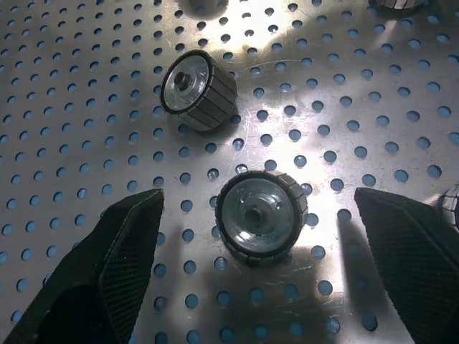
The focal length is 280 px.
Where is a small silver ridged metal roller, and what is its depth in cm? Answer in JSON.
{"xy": [198, 91], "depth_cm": 13.1}
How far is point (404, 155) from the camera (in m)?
0.131
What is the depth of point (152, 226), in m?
0.091
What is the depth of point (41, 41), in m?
0.201
